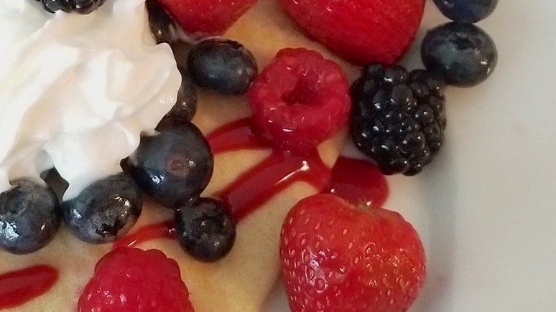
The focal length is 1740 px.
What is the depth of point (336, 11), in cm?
35.1
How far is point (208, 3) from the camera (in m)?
0.343
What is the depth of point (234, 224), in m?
0.338
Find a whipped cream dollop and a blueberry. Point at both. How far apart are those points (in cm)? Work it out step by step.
Whipped cream dollop: pixel (41, 56), depth ≈ 33.2 cm
Blueberry: pixel (173, 163), depth ≈ 33.3 cm
Difference in the image plane ≈ 3.3 cm
Depth difference = 33.3 - 33.2 = 0.1 cm
Straight-line distance = √(difference in the image plane² + depth difference²) = √(3.3² + 0.1²) = 3.3 cm
